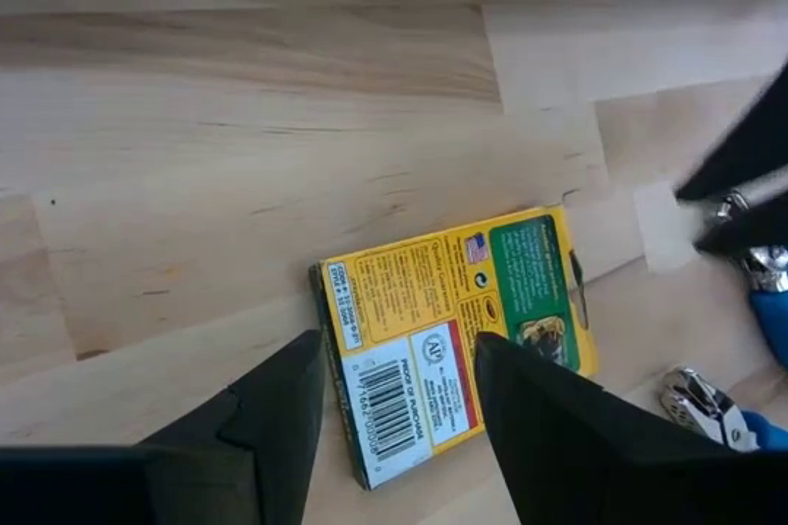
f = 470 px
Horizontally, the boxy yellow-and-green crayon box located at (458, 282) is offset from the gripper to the right.
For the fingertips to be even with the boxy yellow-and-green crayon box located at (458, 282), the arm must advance 5.2 cm.
